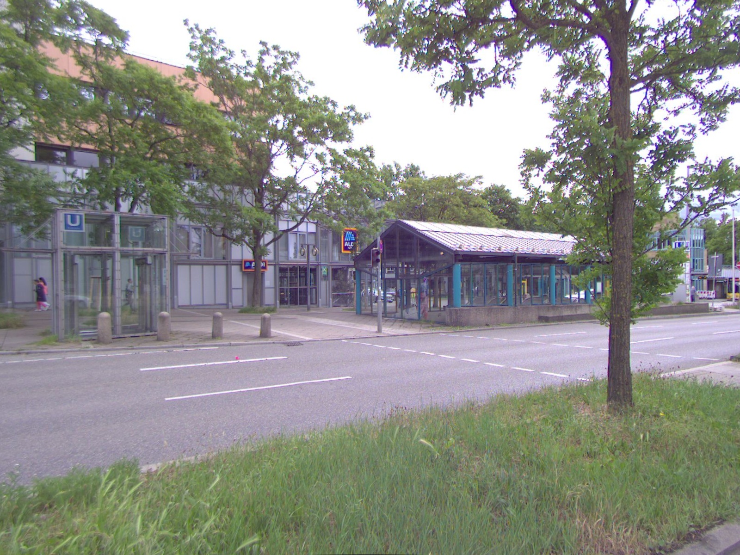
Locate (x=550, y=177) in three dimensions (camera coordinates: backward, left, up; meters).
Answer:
(-4.59, -1.82, 0.97)

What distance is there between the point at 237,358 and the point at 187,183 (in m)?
16.5

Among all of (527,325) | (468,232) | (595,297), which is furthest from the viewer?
(468,232)

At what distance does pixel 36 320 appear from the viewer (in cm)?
1662

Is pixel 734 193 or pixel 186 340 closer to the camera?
pixel 734 193

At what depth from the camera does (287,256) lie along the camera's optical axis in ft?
105

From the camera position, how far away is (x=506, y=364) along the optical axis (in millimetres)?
8653

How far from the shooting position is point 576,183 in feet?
16.3

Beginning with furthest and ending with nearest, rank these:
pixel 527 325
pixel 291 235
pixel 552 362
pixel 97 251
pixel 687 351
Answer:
pixel 291 235
pixel 527 325
pixel 97 251
pixel 687 351
pixel 552 362

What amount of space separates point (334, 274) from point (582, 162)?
118 feet

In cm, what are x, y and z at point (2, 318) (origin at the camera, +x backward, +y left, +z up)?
(-1512, 1224, -133)

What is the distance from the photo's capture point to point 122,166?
15287mm

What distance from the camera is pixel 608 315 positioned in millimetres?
4406

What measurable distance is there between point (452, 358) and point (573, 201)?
4.82 m

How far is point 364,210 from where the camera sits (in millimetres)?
25952

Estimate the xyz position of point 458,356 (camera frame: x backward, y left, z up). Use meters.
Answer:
(-9.67, -1.87, -1.62)

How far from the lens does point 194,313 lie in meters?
21.4

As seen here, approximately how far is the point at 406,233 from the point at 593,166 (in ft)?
61.7

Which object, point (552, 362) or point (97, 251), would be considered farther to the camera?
point (97, 251)

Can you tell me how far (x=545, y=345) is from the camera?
37.4 feet

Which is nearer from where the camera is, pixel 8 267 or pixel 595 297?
pixel 595 297

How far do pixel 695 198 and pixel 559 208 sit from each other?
1465 mm

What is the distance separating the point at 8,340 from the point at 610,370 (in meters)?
14.1
